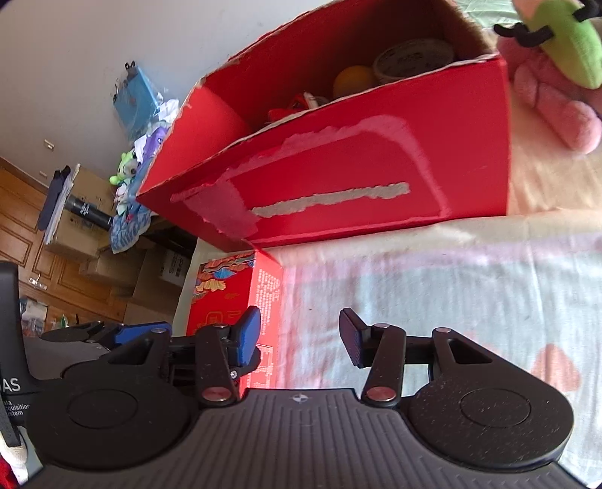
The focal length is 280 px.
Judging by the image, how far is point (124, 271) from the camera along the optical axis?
93.8 cm

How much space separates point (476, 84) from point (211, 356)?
0.13m

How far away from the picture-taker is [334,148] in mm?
128

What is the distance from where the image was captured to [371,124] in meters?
0.11

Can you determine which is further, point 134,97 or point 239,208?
point 134,97

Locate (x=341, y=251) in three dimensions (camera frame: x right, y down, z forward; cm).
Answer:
(3.0, 0.5, 20.4)

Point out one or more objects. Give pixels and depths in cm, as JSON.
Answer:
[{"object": "cardboard box", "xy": [339, 181], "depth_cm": 14.9}, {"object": "gift box", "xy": [230, 297], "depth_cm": 19.5}]

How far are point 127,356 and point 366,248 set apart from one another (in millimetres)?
163

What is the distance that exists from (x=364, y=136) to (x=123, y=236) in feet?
2.27

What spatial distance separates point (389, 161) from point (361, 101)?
0.04 meters

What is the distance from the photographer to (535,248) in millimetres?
127

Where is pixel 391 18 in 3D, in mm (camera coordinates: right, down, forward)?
(80, -202, 176)

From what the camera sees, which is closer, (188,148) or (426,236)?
(426,236)

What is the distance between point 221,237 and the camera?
9.50 inches

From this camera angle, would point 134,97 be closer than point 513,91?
No

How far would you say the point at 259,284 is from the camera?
19.7cm

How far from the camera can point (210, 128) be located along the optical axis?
0.28m

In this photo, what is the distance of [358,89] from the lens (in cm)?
22.1
